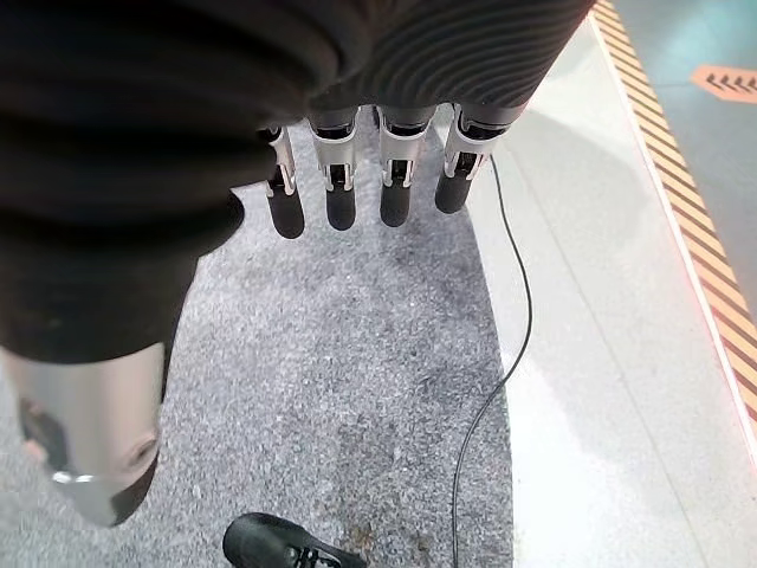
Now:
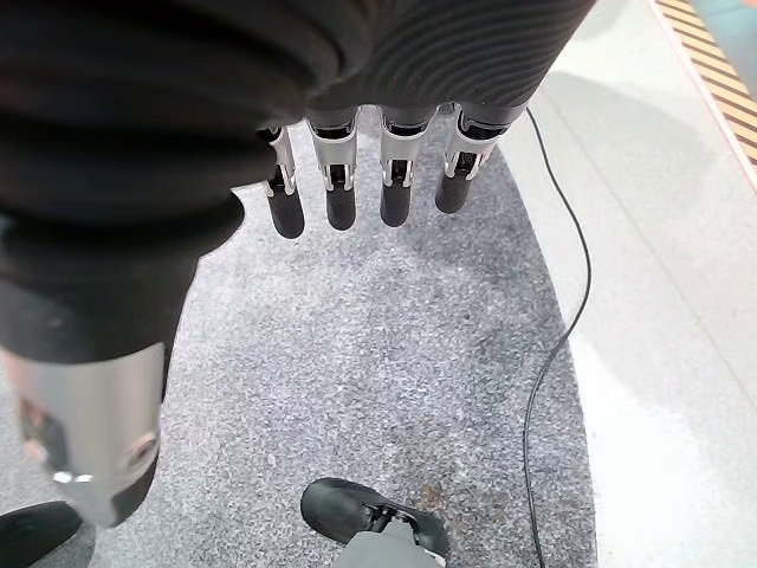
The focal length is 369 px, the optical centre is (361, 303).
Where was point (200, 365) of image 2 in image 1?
hidden
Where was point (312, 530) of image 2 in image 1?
[233, 567]
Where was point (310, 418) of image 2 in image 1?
[243, 448]
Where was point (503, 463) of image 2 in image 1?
[433, 505]
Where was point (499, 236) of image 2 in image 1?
[452, 275]
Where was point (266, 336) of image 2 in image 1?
[205, 356]
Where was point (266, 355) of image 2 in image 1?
[203, 377]
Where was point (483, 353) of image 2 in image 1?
[425, 391]
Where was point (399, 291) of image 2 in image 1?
[350, 321]
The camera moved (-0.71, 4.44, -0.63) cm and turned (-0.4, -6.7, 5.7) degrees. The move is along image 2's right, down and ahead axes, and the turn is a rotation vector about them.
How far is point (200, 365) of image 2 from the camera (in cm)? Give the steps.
Same point in image 1: hidden, so can't triangulate
Depth by eye ~ 61.8 cm
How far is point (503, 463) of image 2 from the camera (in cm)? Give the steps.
Same point in image 1: (433, 505)
Lens distortion: small
With the camera's turn undone = (433, 505) rotated by (0.4, 6.7, -5.7) degrees = (499, 498)
Parallax in y = 498 - 463 = 35 px
Pixels from centre = 498 - 303 = 195 px
Depth = (focal length * move down - pixels from centre * move ahead) / parallax = (369 * 4.44 - 195 * (-0.63)) / 35 = (1638.36 - (-122.85)) / 35 = 1761.21 / 35 = 50.3 cm
